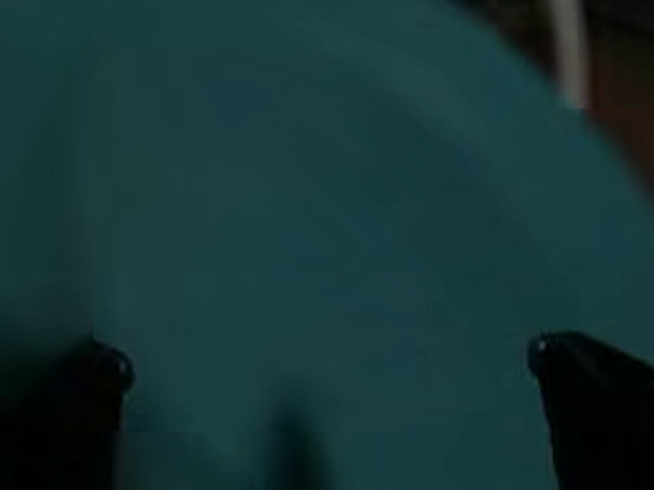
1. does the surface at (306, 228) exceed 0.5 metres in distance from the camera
No.
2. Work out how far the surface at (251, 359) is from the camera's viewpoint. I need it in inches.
Roughly 8.0 inches.
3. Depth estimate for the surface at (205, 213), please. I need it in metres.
Estimated at 0.222 metres.
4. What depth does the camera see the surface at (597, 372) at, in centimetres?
Estimated at 10.1 centimetres.
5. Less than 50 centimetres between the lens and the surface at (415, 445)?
Yes.
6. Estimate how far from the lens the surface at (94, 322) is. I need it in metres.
It's about 0.185 metres away.
